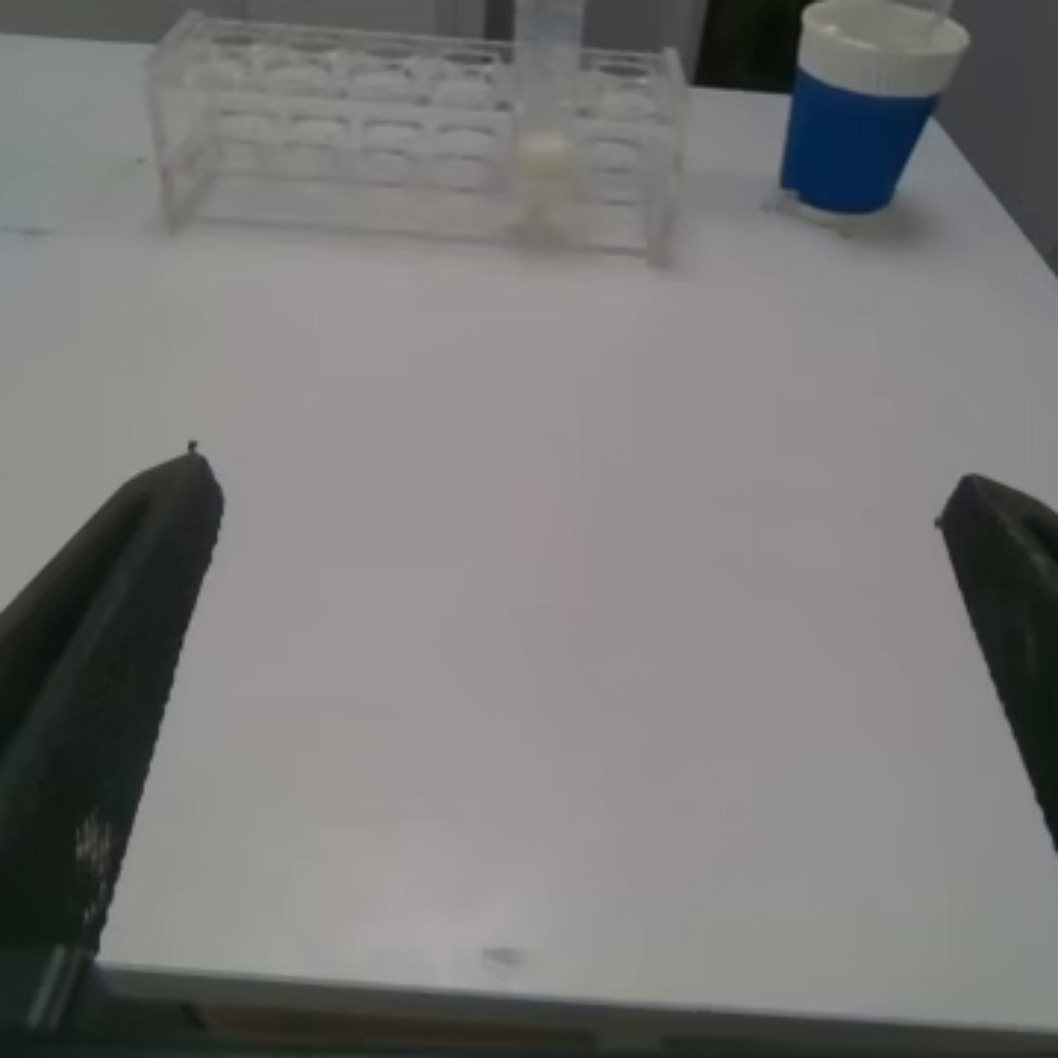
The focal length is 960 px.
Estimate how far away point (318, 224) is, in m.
0.456
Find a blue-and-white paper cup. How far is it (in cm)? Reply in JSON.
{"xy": [883, 48], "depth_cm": 42.4}
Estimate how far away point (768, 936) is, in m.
0.225
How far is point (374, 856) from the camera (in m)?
0.234
